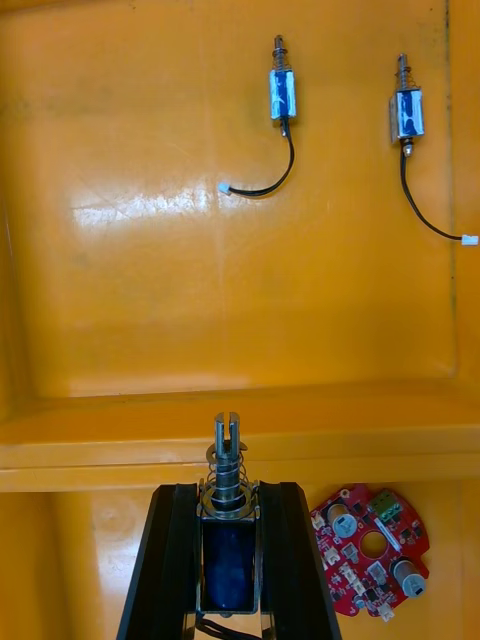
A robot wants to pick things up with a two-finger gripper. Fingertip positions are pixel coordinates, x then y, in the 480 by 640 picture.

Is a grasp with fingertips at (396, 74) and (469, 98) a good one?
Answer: No

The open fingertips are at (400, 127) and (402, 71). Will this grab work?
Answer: No

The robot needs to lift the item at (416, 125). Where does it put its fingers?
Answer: [[372, 110], [435, 105]]

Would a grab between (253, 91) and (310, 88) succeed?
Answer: Yes

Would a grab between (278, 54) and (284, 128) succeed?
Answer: No

